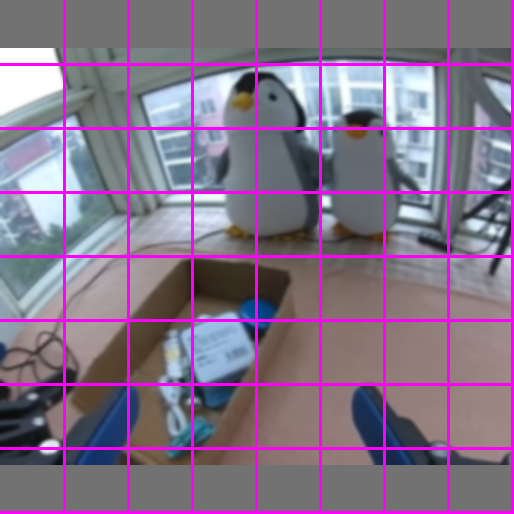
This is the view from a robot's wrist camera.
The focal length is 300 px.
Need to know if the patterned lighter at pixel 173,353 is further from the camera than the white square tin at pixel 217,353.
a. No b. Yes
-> b
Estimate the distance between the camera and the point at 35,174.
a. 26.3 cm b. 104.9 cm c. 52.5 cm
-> c
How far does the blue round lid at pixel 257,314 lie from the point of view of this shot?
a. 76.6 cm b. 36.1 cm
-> b
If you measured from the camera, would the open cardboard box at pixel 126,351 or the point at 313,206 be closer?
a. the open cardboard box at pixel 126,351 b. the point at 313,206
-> a
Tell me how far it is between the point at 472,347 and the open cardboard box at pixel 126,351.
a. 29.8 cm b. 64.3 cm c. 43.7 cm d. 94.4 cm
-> c
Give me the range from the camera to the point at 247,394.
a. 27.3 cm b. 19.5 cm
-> a
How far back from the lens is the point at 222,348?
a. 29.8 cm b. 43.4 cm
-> a
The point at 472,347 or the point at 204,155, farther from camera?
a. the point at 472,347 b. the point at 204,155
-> b
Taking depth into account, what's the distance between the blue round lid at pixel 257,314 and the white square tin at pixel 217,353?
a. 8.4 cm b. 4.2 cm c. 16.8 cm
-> a
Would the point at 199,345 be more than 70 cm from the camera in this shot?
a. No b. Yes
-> a
